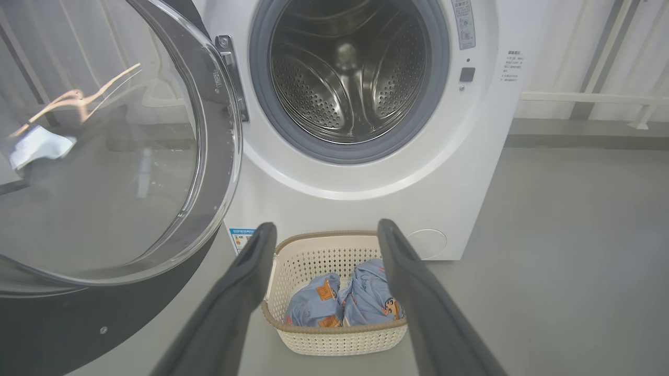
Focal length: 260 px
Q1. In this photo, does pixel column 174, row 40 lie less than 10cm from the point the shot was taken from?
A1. No.

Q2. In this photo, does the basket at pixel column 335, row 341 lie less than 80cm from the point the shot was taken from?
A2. Yes.

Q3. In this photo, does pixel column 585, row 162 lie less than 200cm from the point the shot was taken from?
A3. Yes.

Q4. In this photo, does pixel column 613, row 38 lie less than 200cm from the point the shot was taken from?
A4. Yes.

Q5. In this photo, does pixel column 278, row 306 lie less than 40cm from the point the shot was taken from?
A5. No.

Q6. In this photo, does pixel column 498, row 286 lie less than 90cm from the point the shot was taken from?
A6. Yes.

